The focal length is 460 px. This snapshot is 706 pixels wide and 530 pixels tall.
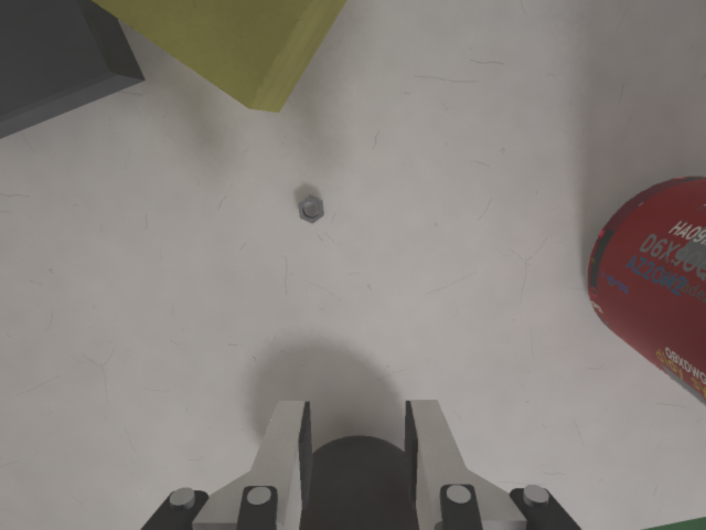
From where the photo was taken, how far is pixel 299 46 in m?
0.137

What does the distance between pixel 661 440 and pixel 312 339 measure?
0.176 meters

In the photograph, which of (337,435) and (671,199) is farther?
(337,435)

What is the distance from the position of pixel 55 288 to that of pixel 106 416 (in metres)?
0.066

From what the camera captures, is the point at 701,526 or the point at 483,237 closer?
the point at 483,237

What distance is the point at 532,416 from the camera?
219 mm

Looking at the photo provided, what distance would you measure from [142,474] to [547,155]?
0.238m

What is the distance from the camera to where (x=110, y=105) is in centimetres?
17.7

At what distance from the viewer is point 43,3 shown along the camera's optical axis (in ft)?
0.475

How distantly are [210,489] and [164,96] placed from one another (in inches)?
7.29

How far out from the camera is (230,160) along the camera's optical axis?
0.601ft

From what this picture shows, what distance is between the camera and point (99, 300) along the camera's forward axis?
201 mm

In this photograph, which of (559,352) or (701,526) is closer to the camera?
(559,352)

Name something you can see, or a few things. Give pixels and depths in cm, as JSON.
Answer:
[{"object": "ball", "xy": [359, 487], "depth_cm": 17.2}, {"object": "nut", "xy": [307, 216], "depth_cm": 18.6}, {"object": "block", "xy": [59, 60], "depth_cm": 15.0}]

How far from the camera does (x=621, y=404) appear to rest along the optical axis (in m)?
0.218

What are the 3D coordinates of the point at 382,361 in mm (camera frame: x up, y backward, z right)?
(-44, -210, 13)

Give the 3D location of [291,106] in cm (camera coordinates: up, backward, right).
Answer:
(6.1, -17.7, -2.4)

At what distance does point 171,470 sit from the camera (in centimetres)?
22.7
